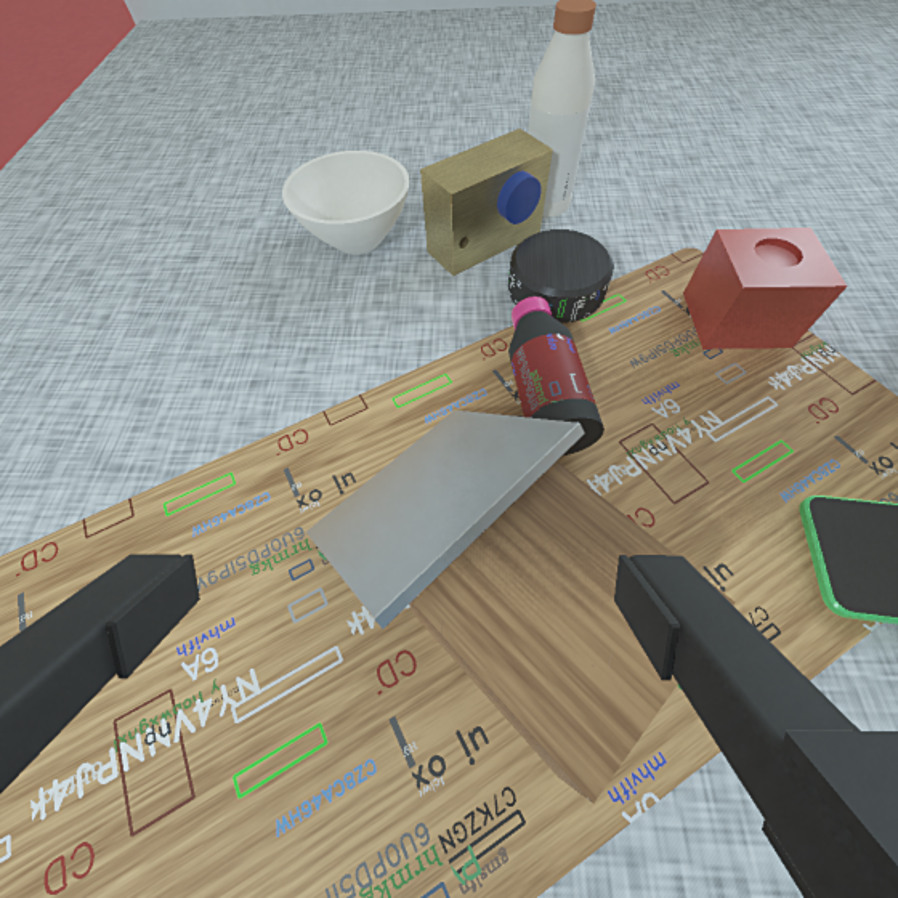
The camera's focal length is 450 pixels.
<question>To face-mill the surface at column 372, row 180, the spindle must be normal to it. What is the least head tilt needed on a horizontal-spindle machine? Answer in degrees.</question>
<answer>30°.</answer>
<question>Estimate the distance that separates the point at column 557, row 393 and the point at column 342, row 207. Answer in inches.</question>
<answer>12.4 in.</answer>
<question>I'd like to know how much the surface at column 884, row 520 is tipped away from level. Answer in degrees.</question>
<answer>0°.</answer>
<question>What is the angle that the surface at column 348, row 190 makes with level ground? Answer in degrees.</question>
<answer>56°.</answer>
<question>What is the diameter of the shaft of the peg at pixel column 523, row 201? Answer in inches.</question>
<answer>1.5 in.</answer>
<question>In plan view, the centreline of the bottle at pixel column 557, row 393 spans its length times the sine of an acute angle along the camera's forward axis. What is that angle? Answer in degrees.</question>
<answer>83°.</answer>
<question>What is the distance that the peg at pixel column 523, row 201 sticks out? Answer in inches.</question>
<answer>0.5 in.</answer>
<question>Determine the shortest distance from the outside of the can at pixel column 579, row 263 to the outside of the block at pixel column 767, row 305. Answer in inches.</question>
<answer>2.7 in.</answer>
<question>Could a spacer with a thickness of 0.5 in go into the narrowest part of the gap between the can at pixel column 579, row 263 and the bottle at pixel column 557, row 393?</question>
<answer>Nope.</answer>
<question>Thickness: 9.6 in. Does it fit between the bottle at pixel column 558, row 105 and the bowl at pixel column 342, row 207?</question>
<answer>Nope.</answer>
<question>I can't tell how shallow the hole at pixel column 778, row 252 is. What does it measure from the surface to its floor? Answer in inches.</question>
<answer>0.2 in.</answer>
